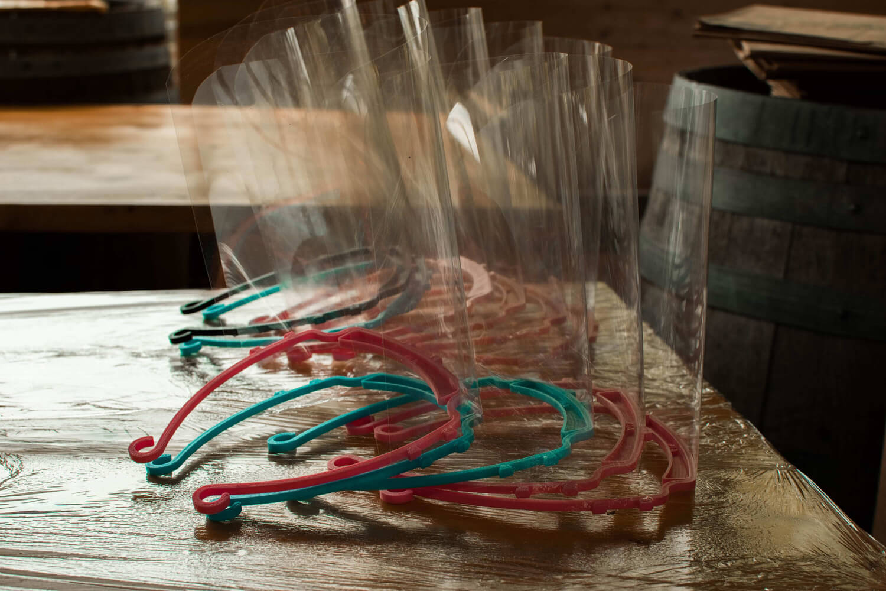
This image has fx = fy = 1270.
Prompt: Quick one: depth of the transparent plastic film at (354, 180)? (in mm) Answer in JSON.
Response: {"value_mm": 724}

